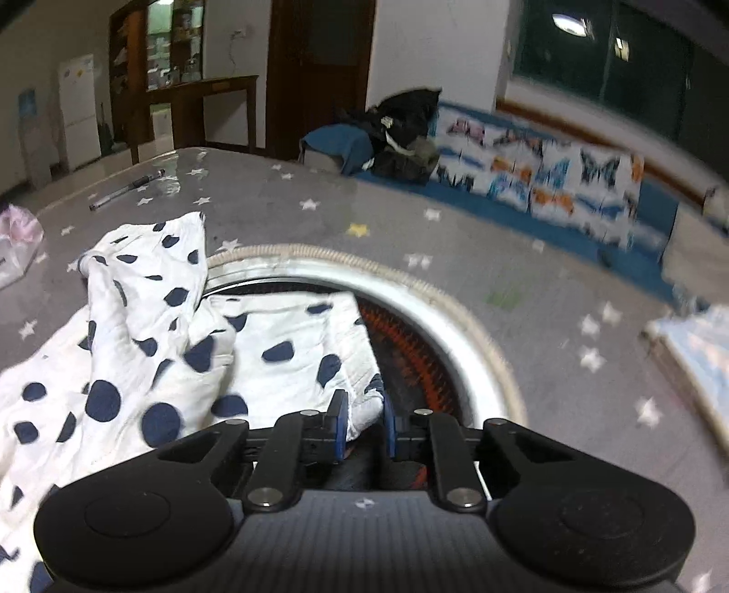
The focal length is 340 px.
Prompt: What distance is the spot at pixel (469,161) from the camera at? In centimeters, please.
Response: 145.2

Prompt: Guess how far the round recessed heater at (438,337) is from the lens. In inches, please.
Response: 9.5

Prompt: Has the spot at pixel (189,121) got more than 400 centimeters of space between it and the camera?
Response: nope

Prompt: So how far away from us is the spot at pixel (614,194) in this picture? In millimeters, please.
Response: 1221

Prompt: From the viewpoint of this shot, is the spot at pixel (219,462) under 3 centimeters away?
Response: nope

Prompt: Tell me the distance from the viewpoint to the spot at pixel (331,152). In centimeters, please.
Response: 122.3

